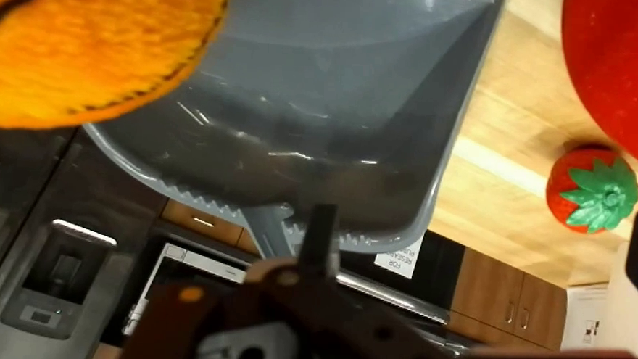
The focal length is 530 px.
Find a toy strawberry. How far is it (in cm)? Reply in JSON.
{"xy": [593, 192], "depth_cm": 25.6}
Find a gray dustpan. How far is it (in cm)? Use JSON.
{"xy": [328, 91], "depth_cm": 30.2}
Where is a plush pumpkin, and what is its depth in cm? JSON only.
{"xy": [82, 11], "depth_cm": 12.7}
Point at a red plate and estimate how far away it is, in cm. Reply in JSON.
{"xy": [618, 48], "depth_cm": 17.4}
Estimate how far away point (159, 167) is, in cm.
33.0
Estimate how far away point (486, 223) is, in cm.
41.9
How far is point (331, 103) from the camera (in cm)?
31.5
